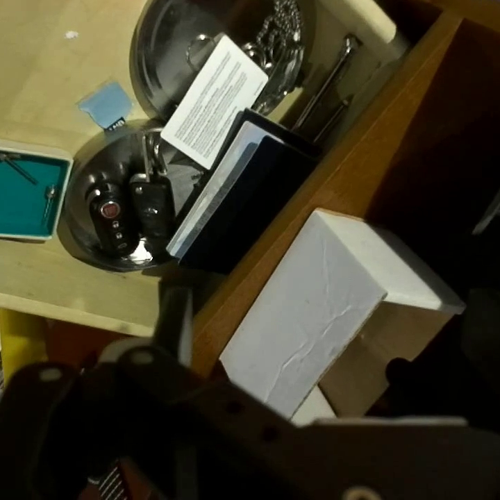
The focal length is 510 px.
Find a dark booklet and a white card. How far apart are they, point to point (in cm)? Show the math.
Dark booklet: pixel (244, 192), depth ~ 39.6 cm
White card: pixel (215, 101), depth ~ 37.8 cm
Gap in the image plane ~ 6.8 cm
Depth gap = 39.6 - 37.8 = 1.8 cm
Distance = sqrt(gap in the image plane**2 + depth gap**2) = sqrt(6.8**2 + 1.8**2) = 7.0 cm
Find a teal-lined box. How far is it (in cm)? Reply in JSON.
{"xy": [4, 187], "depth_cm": 36.5}
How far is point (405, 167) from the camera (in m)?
0.347
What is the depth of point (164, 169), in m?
0.395
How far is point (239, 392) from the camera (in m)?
0.095
